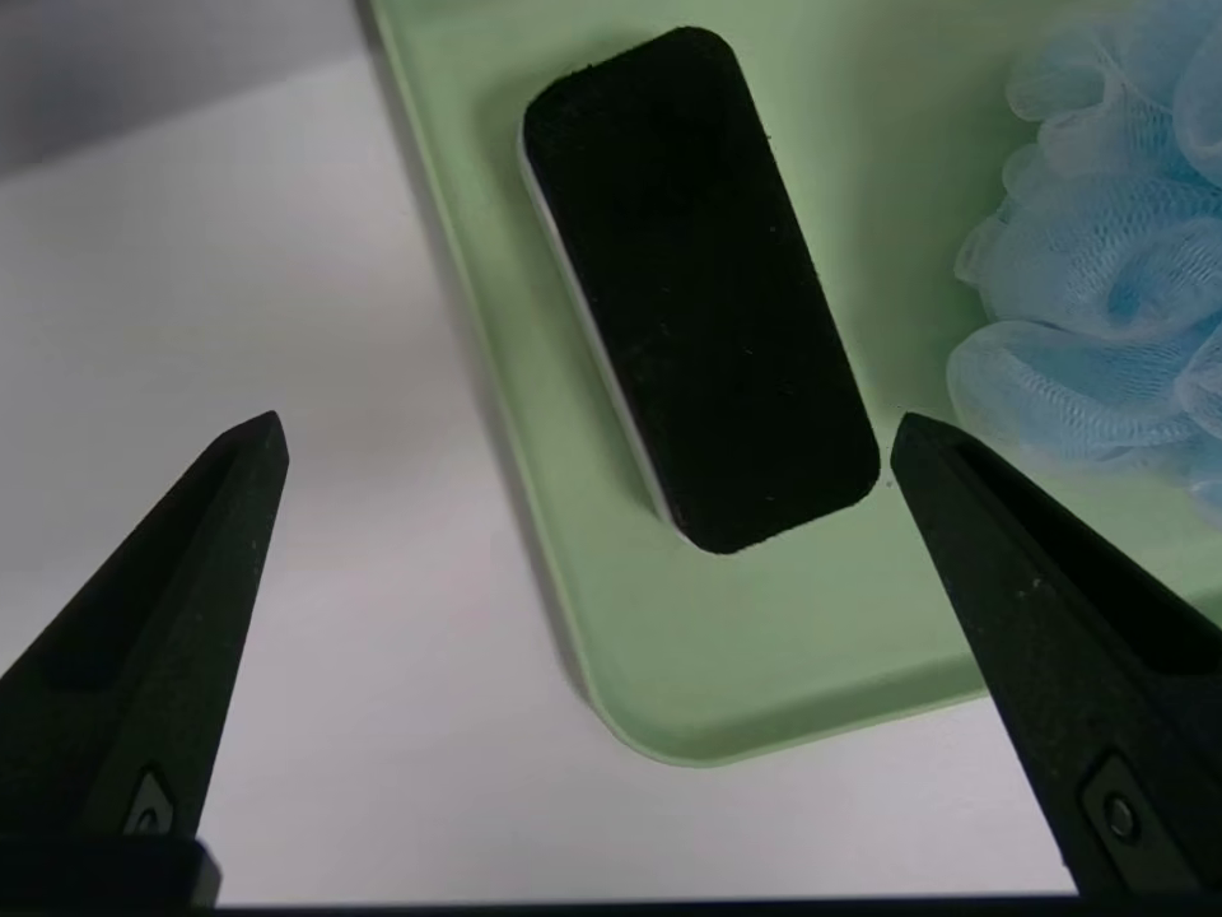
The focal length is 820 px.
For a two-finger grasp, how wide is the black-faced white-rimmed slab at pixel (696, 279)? About 5.6 centimeters
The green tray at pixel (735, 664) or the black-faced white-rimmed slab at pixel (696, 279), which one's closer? The black-faced white-rimmed slab
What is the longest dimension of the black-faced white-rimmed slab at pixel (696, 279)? About 12.3 centimeters
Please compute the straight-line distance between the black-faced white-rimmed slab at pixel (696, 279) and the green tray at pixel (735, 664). About 11.9 centimeters
